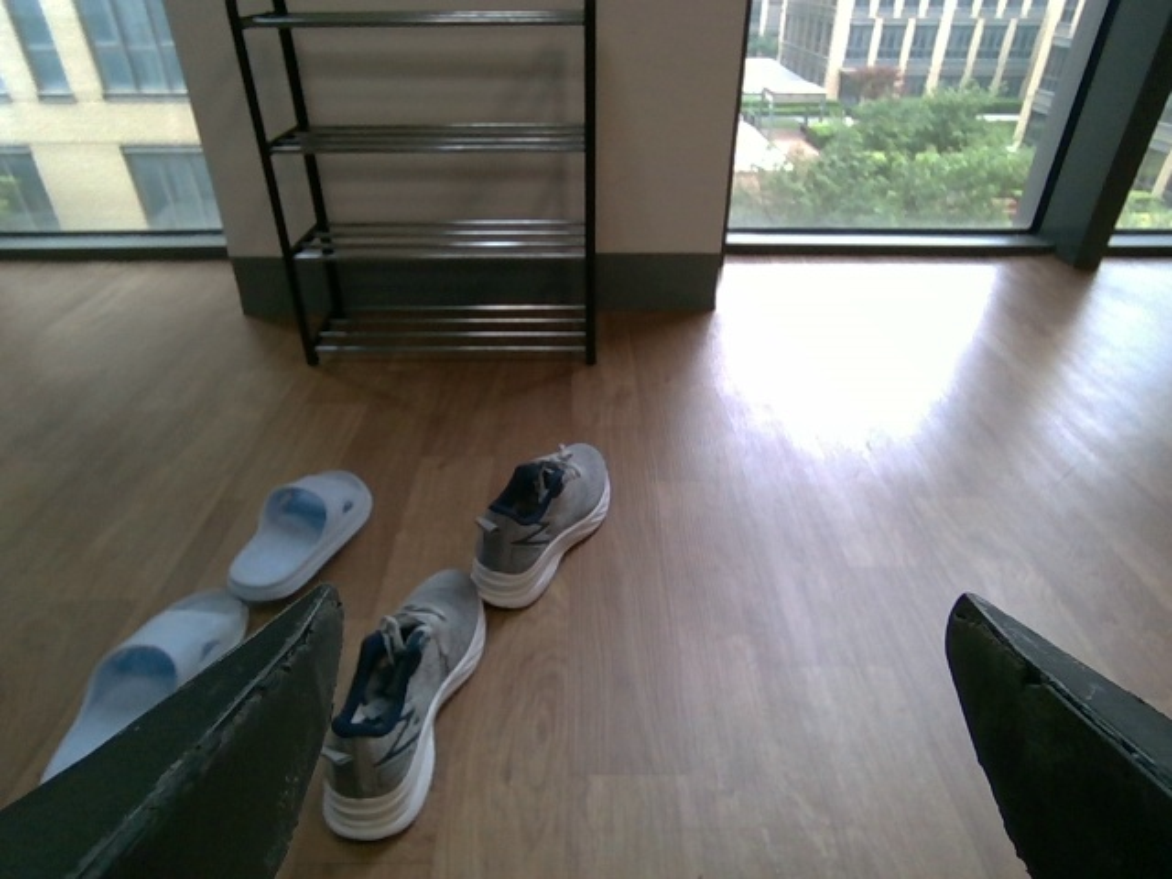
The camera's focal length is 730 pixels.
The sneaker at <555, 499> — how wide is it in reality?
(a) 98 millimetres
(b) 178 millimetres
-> (a)
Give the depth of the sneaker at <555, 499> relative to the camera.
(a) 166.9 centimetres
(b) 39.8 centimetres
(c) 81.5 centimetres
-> (c)
